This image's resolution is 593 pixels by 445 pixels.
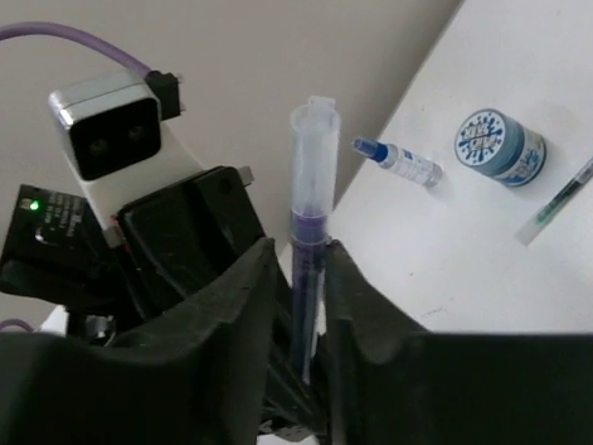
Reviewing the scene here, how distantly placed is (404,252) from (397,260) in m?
0.015

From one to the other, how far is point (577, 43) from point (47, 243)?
52.6cm

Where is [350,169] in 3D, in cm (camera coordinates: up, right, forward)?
(8.7, 8.9, 80.4)

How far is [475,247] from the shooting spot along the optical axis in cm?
54.7

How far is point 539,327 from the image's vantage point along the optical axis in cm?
46.7

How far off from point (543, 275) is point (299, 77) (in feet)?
1.364

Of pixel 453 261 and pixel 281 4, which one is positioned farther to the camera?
pixel 281 4

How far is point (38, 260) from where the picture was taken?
0.282 meters

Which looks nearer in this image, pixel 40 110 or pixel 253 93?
pixel 40 110

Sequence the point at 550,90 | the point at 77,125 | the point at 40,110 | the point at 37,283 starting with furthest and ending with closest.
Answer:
the point at 40,110 → the point at 550,90 → the point at 37,283 → the point at 77,125

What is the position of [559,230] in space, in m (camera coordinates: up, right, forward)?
(-0.007, 0.256, 0.469)

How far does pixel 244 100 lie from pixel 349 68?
161 millimetres

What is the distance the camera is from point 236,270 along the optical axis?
117mm

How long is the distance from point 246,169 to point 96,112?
8.0cm

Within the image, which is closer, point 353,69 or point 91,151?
point 91,151

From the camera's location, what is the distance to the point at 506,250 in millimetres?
513

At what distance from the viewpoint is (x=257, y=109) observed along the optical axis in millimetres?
705

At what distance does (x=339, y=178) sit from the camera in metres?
0.804

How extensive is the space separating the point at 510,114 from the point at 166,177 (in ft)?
1.455

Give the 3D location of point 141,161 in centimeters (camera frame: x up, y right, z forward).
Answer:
(3.0, -7.6, 24.4)

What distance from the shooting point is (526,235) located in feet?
1.634

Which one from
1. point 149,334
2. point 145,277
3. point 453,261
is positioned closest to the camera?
point 149,334

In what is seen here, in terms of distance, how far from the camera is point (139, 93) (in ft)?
0.709
